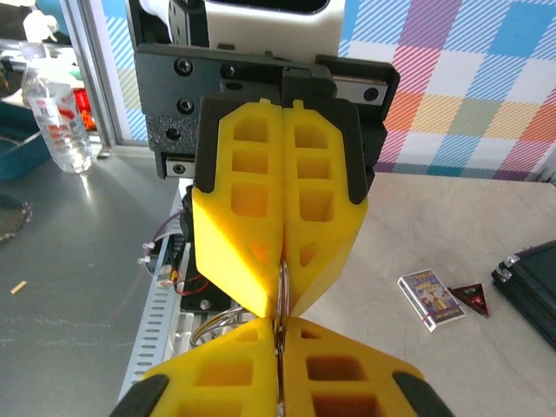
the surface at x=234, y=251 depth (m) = 0.087
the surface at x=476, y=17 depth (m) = 0.595
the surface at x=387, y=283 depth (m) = 0.540
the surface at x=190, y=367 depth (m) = 0.067
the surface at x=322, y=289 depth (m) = 0.097
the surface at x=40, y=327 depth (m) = 0.436
